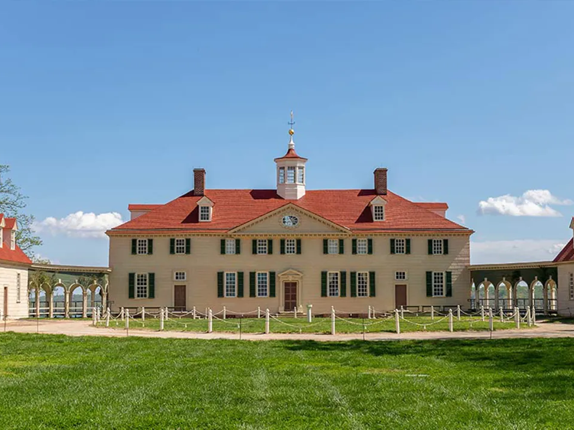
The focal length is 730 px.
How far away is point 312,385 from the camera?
42.9ft

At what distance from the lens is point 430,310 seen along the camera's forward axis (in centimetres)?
4454

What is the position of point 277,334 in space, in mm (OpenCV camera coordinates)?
(-319, 4250, 26048)

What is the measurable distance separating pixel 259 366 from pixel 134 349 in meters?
5.24

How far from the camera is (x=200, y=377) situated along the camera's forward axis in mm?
14067

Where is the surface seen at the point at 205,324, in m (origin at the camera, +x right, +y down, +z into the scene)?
(-3.64, 4.86, 32.73)

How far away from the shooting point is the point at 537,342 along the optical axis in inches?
843

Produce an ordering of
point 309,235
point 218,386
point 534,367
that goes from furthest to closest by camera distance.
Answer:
point 309,235, point 534,367, point 218,386

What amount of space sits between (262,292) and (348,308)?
17.6 ft

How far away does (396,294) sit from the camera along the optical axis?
148ft

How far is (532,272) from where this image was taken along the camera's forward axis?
1699 inches

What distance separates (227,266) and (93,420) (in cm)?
3521

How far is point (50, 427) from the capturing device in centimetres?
953

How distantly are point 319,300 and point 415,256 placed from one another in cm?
652

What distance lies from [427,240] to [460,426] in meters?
36.5

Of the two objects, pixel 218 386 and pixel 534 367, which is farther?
pixel 534 367

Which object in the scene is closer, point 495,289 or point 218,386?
point 218,386

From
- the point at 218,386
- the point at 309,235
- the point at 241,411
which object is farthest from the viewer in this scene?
the point at 309,235

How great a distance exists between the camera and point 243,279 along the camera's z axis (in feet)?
147

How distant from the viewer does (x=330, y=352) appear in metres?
19.0

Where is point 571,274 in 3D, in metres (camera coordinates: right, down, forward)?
(15.29, 3.21, 39.40)

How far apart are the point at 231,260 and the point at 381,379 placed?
1259 inches

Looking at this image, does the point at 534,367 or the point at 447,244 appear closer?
the point at 534,367
